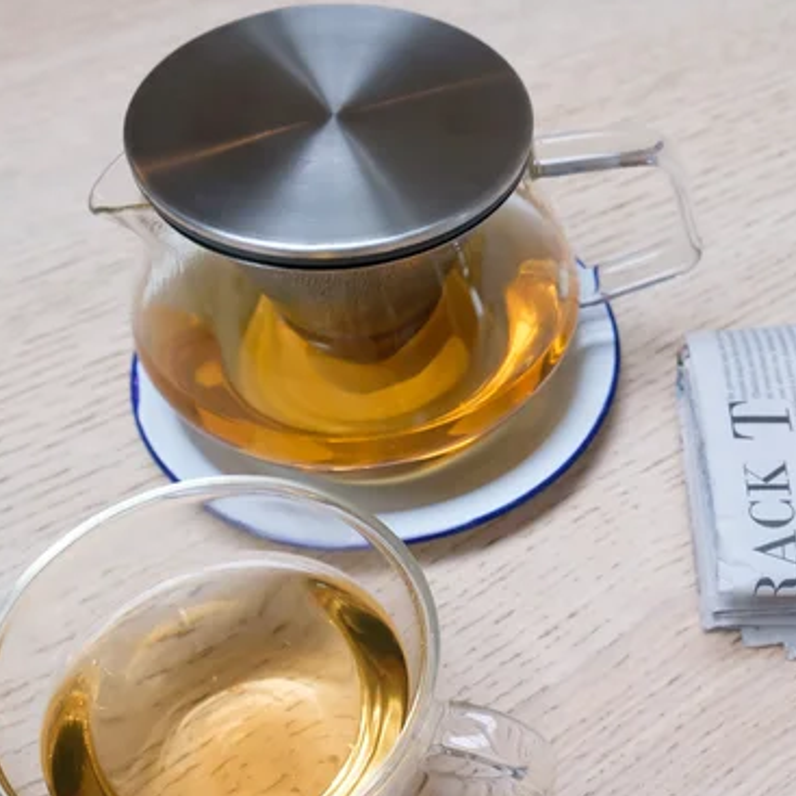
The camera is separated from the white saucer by 476 millimetres.
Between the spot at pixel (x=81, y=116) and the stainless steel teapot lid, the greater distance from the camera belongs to the spot at pixel (x=81, y=116).
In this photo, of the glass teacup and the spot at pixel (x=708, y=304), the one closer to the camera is the glass teacup.
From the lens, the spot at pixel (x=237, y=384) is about 487 millimetres away.
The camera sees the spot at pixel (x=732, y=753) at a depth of 435 millimetres.
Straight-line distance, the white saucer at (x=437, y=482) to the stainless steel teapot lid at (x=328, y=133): 95 millimetres.
